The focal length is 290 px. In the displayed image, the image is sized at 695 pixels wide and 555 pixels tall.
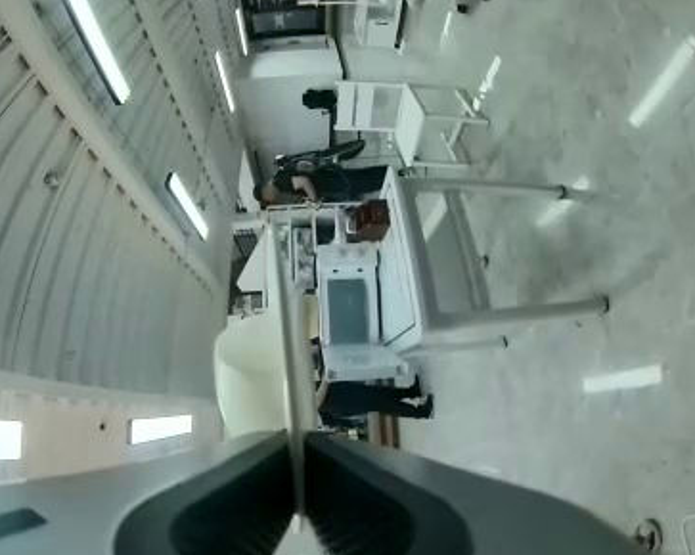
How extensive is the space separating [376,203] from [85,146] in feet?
7.871

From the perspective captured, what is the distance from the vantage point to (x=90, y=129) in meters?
1.584

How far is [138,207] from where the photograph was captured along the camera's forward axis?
2459mm

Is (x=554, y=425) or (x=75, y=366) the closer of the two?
(x=554, y=425)

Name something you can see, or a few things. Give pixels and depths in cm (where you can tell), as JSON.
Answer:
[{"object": "food", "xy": [251, 372]}, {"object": "plate", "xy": [295, 356]}, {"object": "white microwave", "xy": [349, 307], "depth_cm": 123.3}]

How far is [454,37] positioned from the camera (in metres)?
1.693

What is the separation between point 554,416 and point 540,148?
48.24 inches

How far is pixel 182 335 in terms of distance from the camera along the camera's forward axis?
10.989 ft

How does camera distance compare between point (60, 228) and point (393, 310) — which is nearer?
point (393, 310)

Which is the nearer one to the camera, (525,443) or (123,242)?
(525,443)

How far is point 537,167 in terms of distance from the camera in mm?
1240

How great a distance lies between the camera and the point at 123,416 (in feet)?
6.394

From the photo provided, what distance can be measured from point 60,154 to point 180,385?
9.466ft

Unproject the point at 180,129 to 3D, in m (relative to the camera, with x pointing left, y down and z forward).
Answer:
(2.290, -2.142, 3.438)

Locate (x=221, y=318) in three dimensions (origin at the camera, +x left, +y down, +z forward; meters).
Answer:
(2.068, 0.677, 4.431)

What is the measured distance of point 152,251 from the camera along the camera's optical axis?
9.000 feet

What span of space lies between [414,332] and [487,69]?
1.650 metres

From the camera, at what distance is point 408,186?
37.35 inches
